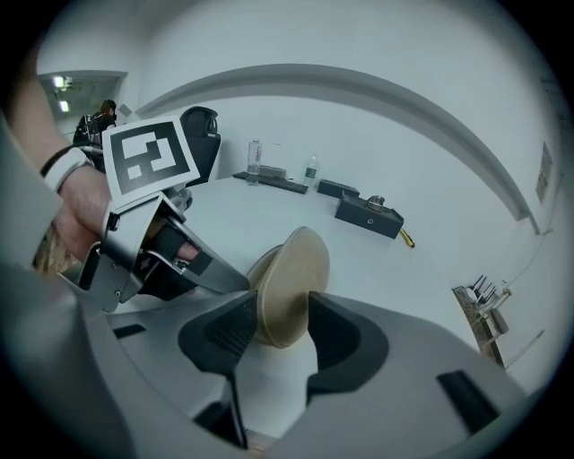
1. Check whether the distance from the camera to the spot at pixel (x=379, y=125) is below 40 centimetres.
No
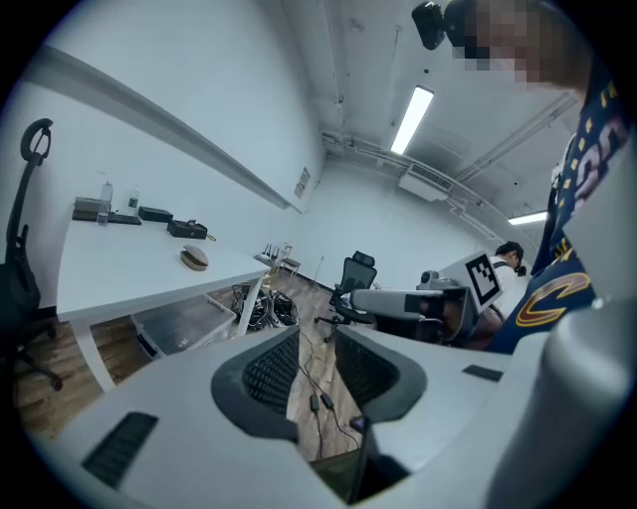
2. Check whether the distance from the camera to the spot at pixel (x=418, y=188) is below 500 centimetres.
Yes
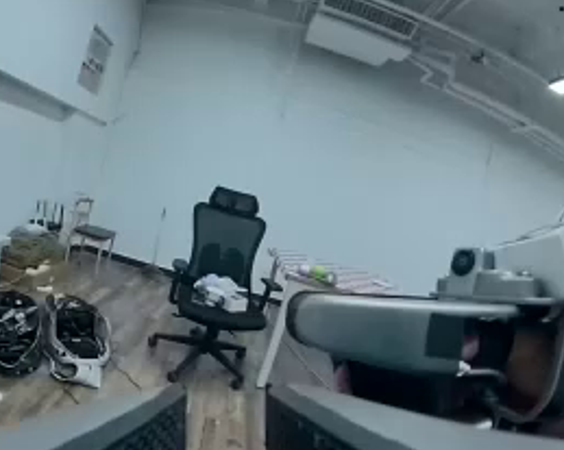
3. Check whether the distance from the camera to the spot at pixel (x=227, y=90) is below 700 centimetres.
Yes
